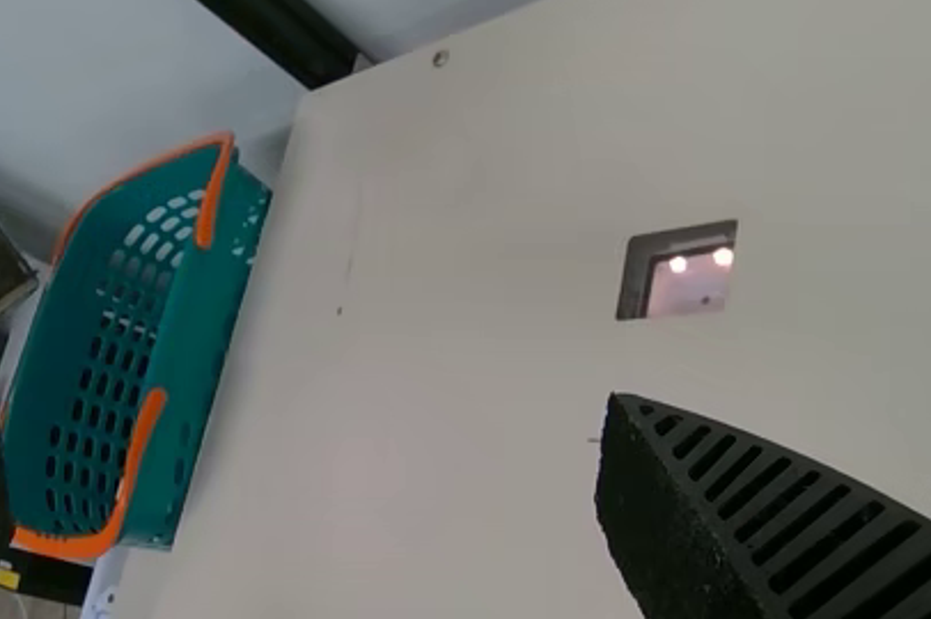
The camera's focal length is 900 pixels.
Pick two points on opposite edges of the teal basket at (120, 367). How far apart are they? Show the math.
True size ≈ 39.6 cm
Opposite edges: (65, 558), (181, 150)
Apparent size = √((181 − 65)² + (558 − 150)²) = 424 px
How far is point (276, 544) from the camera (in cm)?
63.6
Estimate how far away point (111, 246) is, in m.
0.956
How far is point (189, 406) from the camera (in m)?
0.728
